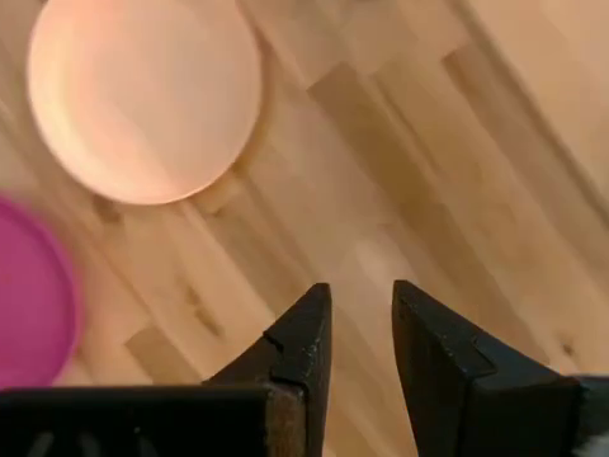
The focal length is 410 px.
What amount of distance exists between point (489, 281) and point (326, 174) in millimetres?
154

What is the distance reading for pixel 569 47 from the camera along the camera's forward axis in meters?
0.16

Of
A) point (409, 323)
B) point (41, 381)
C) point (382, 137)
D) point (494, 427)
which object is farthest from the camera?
point (41, 381)

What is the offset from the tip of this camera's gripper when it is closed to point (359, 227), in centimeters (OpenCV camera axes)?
(2.9, -1.9, 22.1)

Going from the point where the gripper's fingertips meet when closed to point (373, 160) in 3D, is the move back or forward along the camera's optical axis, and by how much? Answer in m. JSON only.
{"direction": "forward", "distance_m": 0.212}

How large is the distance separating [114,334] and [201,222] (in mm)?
134

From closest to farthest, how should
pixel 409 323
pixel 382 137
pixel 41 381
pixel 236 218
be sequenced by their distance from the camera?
pixel 409 323
pixel 382 137
pixel 236 218
pixel 41 381

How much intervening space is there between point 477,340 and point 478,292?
27.5 centimetres

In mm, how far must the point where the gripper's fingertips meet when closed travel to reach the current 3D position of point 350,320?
241

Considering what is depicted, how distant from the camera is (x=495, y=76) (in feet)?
0.98

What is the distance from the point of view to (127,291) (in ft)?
1.21

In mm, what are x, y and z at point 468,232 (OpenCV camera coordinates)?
(129, 3, 316)

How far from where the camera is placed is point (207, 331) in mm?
364

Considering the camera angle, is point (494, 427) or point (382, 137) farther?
point (382, 137)

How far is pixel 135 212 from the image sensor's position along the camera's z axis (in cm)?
35.8

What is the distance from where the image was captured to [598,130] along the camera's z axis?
0.16 m

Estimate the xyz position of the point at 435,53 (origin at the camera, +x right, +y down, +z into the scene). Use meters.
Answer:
(0.098, -0.130, 0.302)

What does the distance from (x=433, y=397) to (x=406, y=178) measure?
260 mm

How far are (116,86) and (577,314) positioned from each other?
0.41 m

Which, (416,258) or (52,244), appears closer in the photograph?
(416,258)

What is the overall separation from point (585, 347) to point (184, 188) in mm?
345

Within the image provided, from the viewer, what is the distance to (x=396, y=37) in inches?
12.00

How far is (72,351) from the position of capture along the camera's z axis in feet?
1.18

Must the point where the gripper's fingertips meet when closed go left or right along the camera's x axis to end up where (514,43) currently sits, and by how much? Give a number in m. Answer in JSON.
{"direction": "right", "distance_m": 0.069}

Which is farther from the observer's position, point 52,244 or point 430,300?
point 52,244

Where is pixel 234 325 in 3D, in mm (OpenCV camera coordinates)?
(-60, 84, 359)

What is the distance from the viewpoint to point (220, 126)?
333mm
